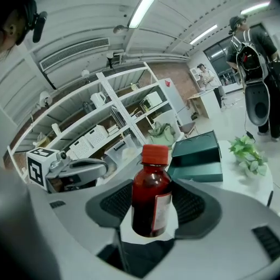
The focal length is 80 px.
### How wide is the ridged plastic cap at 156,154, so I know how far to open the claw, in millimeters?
32 millimeters.

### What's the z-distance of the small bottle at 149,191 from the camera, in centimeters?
8.8 centimeters.

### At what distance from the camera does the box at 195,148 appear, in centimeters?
37.4 centimeters.

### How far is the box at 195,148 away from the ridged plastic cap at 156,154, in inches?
13.7 inches.

